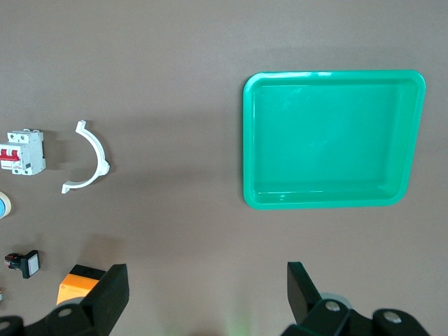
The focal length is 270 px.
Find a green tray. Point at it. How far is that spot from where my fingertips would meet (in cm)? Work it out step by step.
Where the fingertips would meet: at (207, 267), depth ≈ 16.4 cm
Green tray: at (330, 136), depth ≈ 53.3 cm
Forward = object depth - fingertip depth = 53.3 - 16.4 = 36.9 cm
Right of the fingertips ≈ 21.8 cm
Down from the fingertips ≈ -12.5 cm
Total distance = sqrt(forward^2 + right^2 + down^2) = sqrt(36.9^2 + 21.8^2 + (-12.5)^2) = 44.6 cm
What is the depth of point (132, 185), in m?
0.553
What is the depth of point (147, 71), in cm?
48.7
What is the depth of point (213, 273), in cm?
62.2
